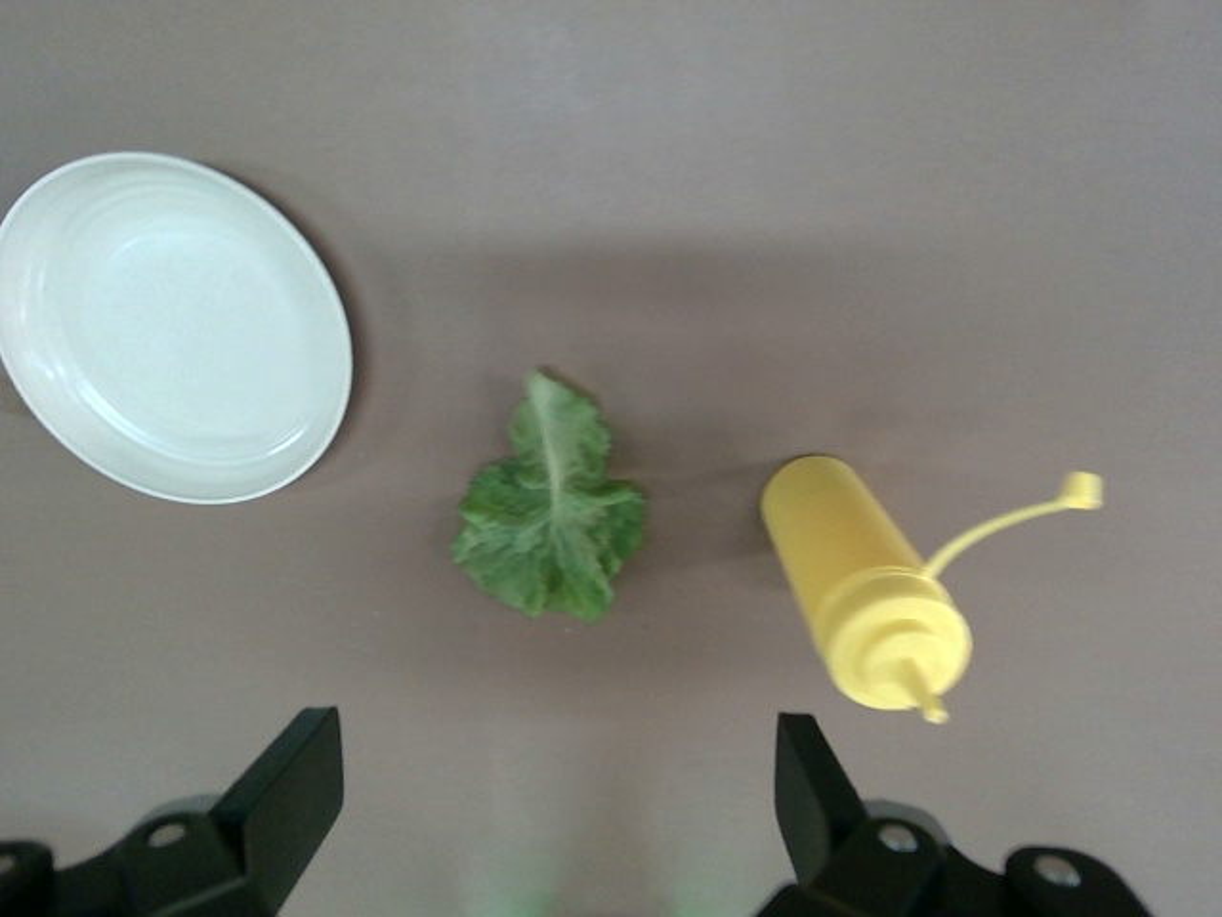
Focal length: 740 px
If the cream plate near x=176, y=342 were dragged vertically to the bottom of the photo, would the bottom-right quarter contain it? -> no
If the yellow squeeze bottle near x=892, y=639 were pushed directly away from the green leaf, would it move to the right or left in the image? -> right
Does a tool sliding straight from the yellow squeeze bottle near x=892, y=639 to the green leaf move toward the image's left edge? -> yes
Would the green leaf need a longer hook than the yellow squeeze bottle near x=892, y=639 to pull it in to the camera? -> yes
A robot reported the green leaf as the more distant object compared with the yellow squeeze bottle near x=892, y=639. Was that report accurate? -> yes
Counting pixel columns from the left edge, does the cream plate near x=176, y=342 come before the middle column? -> yes
